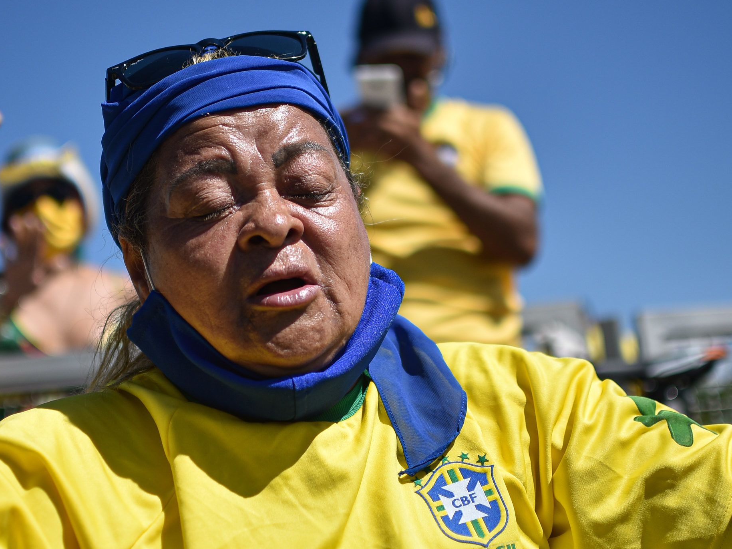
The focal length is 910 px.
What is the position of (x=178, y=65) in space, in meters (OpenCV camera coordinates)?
(-0.38, -0.42, 1.82)

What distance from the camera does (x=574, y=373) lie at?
1.74 metres

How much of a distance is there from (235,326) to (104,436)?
283mm

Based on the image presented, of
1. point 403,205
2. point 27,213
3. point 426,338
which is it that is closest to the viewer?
point 426,338

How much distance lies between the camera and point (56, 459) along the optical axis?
1.33m

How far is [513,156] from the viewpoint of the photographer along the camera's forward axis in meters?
3.71

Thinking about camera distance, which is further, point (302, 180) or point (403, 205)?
point (403, 205)

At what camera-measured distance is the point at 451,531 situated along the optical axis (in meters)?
1.48

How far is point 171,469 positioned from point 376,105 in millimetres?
2253

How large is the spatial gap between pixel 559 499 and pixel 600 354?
3326 mm

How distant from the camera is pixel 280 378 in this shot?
1557mm

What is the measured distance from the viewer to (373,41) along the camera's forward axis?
4005 mm

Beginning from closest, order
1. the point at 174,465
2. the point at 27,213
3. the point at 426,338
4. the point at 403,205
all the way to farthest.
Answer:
the point at 174,465 → the point at 426,338 → the point at 403,205 → the point at 27,213

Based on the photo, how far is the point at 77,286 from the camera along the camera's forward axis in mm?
4707

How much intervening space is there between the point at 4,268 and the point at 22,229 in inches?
10.4

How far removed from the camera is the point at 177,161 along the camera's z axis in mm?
1662

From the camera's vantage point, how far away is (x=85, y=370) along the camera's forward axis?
3.51 meters

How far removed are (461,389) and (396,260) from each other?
68.3 inches

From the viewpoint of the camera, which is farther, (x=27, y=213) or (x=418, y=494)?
(x=27, y=213)

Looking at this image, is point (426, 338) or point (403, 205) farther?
point (403, 205)

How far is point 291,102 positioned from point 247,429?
2.10 ft

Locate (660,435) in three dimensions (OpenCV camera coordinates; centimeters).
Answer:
(51, 28, 163)

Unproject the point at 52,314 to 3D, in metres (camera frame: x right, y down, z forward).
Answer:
(-1.58, 0.20, 4.45)
